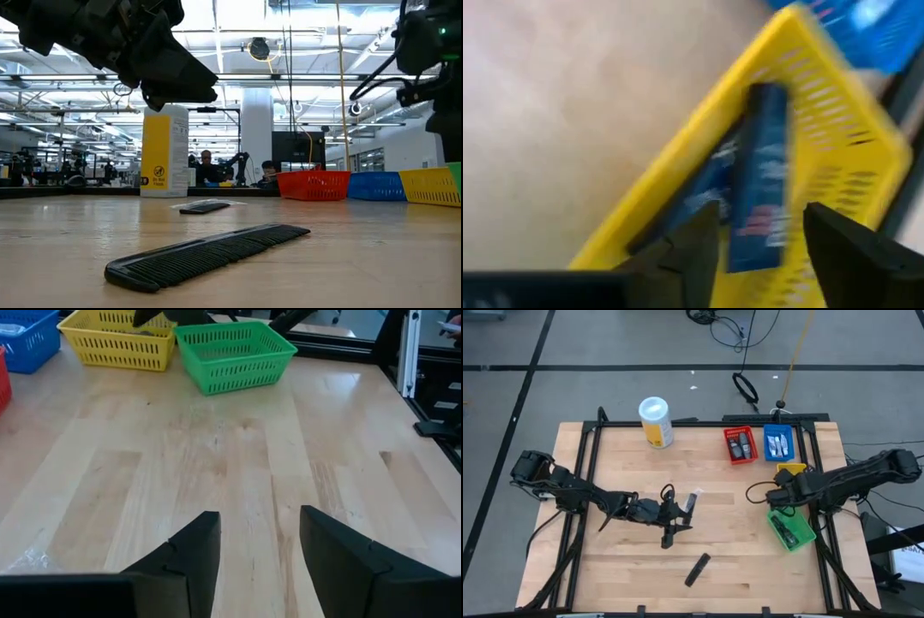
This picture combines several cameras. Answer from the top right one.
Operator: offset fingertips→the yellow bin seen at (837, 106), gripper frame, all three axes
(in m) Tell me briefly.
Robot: 0.050 m to the right, 0.028 m up and 0.072 m forward from the fingertips.
